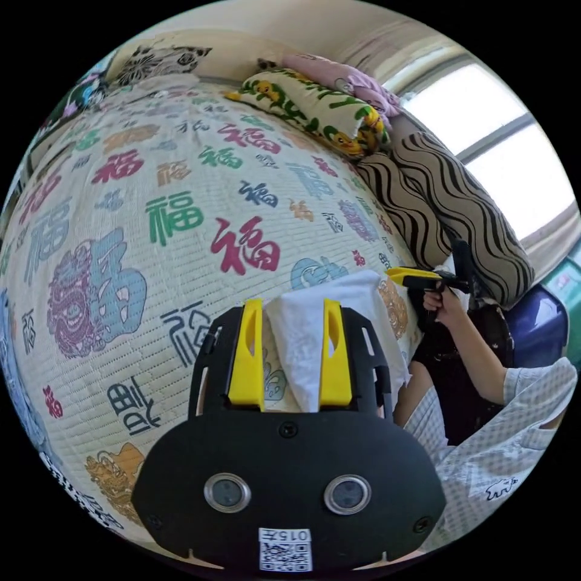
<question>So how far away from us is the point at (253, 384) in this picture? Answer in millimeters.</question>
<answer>Roughly 66mm</answer>
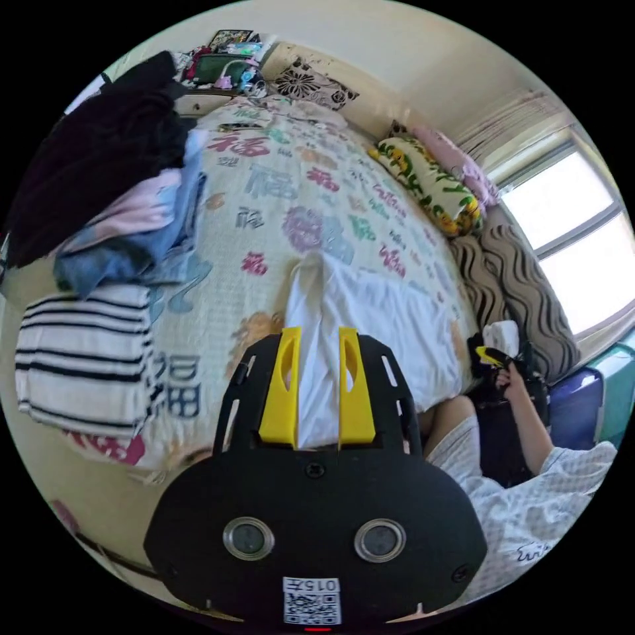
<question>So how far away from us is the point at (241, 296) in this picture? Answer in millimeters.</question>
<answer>Roughly 231mm</answer>
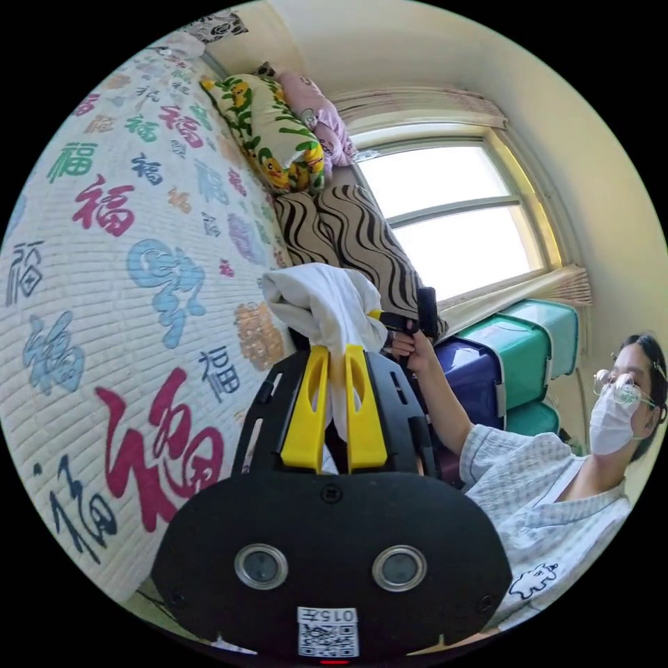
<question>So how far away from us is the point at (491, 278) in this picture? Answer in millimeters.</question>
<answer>Roughly 1021mm</answer>
